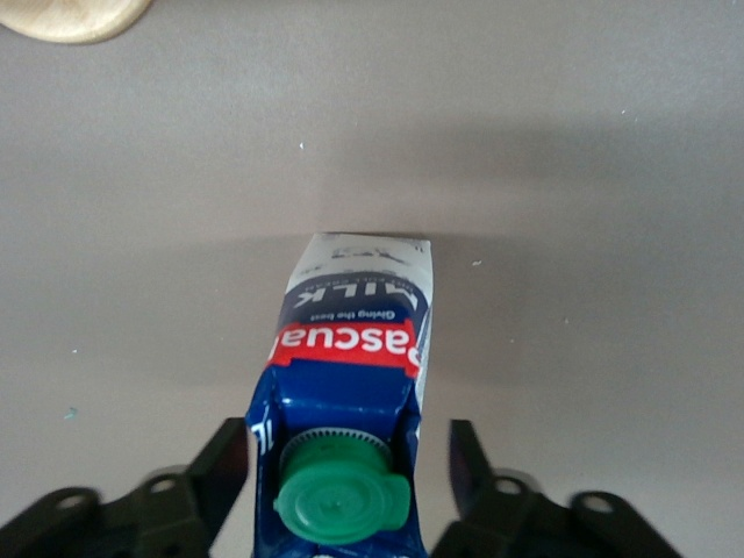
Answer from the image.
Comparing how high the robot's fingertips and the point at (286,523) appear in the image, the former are higher.
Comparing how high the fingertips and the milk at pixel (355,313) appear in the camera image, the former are lower.
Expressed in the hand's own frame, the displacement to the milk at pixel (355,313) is 0.1 inches to the right, 2.1 inches up and 0.6 inches back.
